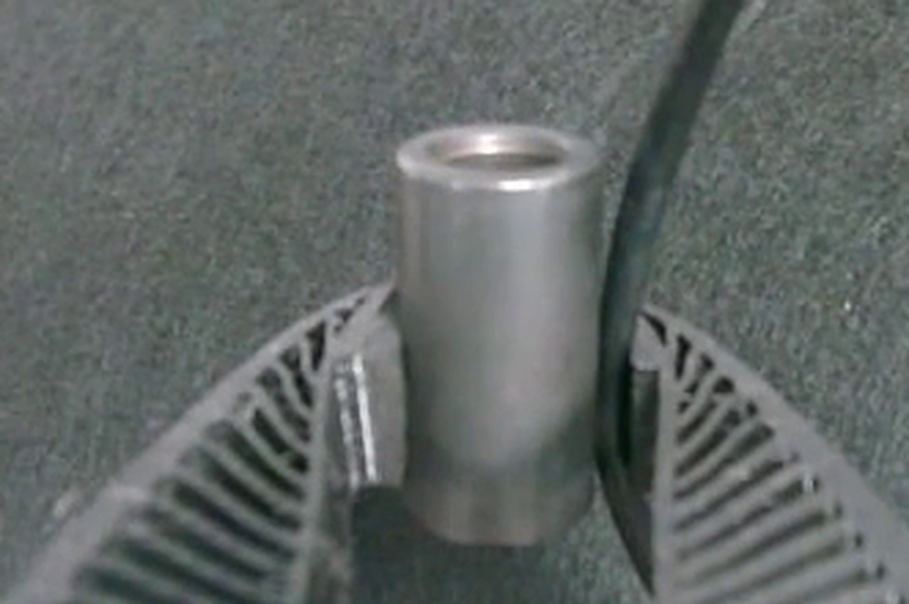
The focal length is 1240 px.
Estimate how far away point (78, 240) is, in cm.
24.3
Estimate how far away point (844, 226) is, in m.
0.175
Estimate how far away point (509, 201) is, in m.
0.112
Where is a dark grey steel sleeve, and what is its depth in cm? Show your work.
Location: (495, 273)
Endpoints: (403, 332), (595, 337)
Apparent size = sqrt((595 - 403)**2 + (337 - 332)**2) = 192 px
Actual size ~ 1.8 cm
Distance = focal length * actual size / apparent size = 1240 * 1.8 / 192 = 11.6 cm
